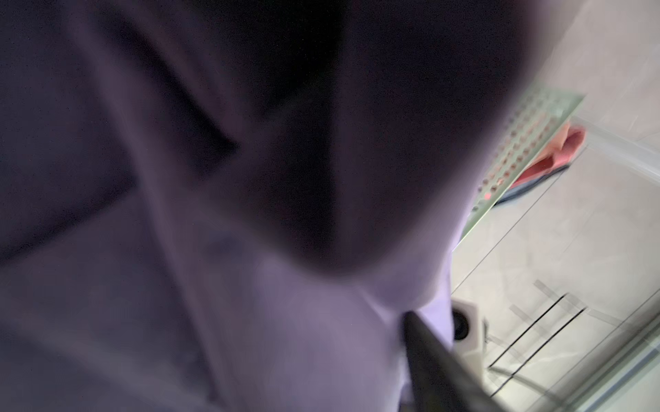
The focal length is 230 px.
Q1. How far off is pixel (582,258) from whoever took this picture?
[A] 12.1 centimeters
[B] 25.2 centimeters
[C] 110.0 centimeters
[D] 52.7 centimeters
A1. D

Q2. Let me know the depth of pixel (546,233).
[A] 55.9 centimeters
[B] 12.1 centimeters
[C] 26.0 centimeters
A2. A

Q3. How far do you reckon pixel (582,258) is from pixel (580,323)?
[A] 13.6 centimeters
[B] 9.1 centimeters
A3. A

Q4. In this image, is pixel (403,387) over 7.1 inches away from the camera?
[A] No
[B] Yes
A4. A

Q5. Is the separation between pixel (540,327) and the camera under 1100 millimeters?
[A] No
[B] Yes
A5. B

